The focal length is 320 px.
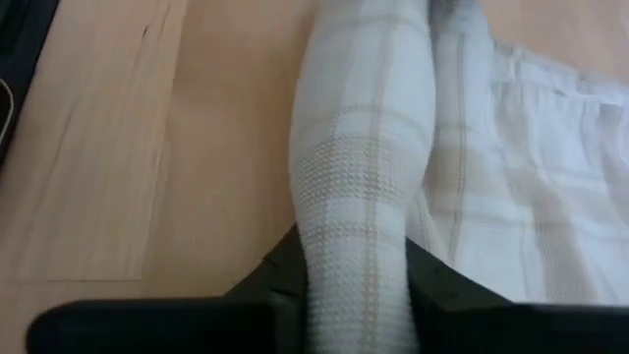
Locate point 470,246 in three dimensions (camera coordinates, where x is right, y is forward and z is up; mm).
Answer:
(68, 139, -30)

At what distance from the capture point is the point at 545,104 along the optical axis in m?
0.191

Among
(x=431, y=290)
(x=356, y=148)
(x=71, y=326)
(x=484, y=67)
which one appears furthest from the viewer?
(x=484, y=67)

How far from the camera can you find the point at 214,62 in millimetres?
131

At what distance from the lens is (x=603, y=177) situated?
0.611 ft

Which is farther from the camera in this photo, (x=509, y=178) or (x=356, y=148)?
(x=509, y=178)

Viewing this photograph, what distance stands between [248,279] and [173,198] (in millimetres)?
56

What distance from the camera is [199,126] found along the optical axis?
0.120 metres

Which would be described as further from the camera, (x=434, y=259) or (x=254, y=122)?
(x=254, y=122)

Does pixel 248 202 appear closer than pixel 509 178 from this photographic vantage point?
Yes

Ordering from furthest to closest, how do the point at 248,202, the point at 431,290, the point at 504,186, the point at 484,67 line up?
the point at 484,67 > the point at 504,186 > the point at 248,202 > the point at 431,290

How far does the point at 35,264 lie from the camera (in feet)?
0.295

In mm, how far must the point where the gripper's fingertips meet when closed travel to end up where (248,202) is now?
37

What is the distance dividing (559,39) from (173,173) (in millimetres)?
278

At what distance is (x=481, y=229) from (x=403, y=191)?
7.6cm

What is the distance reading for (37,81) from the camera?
0.348 feet

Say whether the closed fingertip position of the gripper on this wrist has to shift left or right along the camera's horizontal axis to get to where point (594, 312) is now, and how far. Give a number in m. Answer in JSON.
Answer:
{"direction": "right", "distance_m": 0.020}

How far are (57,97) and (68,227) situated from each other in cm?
4.5

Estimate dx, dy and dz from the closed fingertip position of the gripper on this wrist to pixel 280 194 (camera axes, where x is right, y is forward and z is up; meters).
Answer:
(-0.024, 0.013, 0.013)

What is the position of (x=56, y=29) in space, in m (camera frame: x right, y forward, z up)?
(-0.094, 0.114, 0.054)

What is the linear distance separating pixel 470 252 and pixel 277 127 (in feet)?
0.325

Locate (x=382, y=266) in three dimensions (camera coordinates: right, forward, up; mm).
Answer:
(15, 72, -20)

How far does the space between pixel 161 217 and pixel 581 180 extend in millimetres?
216

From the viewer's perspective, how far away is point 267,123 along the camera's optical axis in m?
0.130

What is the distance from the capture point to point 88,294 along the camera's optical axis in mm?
92

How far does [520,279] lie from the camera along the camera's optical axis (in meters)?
0.143

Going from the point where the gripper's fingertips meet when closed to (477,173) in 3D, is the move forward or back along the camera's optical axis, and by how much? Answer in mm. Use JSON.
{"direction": "forward", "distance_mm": 42}
